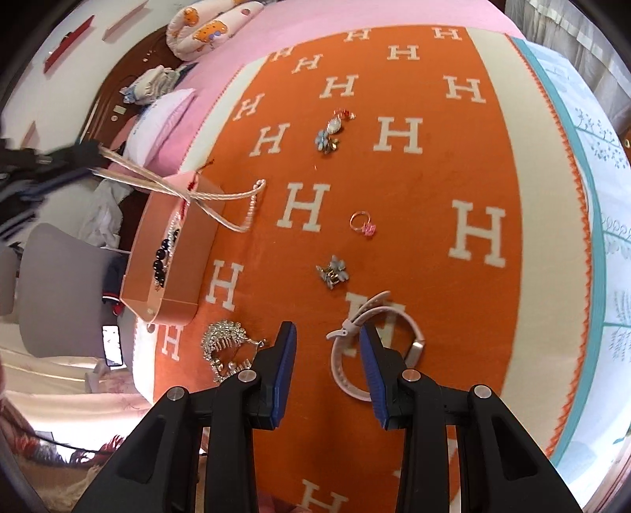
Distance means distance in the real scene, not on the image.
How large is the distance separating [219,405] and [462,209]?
0.631ft

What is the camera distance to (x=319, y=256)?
0.198 m

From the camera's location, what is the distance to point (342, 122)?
221 millimetres

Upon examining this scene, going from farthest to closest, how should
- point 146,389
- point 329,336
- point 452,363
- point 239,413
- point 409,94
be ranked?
point 146,389
point 409,94
point 329,336
point 452,363
point 239,413

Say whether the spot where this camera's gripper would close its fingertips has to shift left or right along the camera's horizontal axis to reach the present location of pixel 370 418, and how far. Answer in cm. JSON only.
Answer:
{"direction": "right", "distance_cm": 3.2}

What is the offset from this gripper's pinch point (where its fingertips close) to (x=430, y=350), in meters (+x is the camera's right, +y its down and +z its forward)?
(0.072, 0.018, 0.022)

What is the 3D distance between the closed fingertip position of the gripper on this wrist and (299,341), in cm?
6.7

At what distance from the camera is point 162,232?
299mm

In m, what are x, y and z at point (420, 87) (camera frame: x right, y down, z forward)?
(0.105, -0.205, 0.195)

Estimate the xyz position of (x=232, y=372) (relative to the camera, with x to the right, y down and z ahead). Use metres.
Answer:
(-0.089, 0.095, 0.204)

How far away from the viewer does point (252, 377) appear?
0.077 meters

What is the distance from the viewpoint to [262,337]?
20.3 centimetres

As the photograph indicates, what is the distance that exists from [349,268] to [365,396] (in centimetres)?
9.6

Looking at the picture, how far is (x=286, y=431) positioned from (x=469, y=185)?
25.8cm

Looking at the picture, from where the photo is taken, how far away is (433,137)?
0.592 ft

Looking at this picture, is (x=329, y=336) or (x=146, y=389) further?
(x=146, y=389)

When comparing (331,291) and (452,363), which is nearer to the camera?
(452,363)

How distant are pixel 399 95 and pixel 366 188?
0.130m

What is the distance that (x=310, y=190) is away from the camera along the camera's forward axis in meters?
0.216

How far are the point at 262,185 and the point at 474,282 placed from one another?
0.218 meters

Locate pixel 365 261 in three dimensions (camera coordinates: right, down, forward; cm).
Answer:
(3.0, -0.8, 18.3)

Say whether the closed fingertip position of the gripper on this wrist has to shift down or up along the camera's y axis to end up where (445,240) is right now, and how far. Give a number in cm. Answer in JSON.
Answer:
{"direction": "up", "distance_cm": 6.0}

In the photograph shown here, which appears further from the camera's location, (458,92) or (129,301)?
(129,301)

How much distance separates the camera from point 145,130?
636mm

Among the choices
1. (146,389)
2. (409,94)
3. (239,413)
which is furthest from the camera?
(146,389)

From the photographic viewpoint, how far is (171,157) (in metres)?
0.684

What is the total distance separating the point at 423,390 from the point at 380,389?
0.050 feet
